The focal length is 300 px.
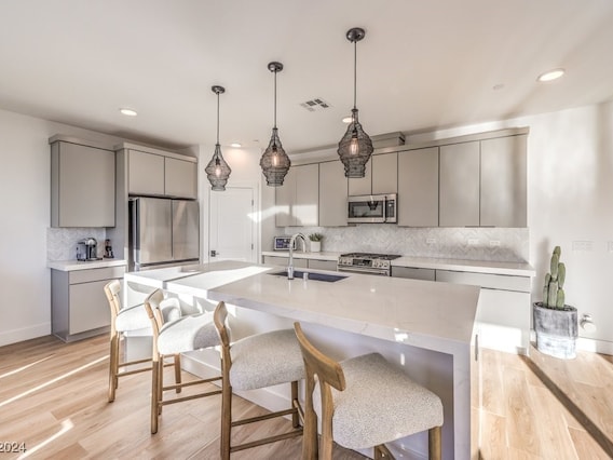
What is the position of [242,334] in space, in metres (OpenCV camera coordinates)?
(-0.48, 0.77, 2.24)

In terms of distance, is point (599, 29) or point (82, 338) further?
point (82, 338)

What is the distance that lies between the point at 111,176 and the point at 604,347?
5991 millimetres

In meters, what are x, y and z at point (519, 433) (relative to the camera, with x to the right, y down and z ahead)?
(1.36, 1.29, 1.89)

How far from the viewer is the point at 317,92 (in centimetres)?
283

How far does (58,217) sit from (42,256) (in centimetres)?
53

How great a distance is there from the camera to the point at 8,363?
9.61ft

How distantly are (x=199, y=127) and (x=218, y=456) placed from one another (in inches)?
138

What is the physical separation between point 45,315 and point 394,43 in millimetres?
4713

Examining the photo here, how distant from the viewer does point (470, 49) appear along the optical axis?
6.88 feet

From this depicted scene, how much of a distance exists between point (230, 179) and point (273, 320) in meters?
3.24

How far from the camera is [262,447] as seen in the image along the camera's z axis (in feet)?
5.91

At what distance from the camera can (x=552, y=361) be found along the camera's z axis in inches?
112

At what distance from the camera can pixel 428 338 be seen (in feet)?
3.70

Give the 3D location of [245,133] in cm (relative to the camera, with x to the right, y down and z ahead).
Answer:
(-83, -131, 408)

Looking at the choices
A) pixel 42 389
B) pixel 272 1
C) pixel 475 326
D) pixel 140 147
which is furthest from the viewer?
pixel 140 147

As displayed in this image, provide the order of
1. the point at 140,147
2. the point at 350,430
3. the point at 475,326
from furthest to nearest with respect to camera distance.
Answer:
the point at 140,147 → the point at 475,326 → the point at 350,430

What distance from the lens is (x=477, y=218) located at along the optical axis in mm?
3407

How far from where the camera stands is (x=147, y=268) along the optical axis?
13.0ft

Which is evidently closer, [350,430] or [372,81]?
[350,430]

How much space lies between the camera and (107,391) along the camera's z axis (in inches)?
94.5

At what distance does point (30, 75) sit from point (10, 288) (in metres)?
2.39

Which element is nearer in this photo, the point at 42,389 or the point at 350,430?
the point at 350,430
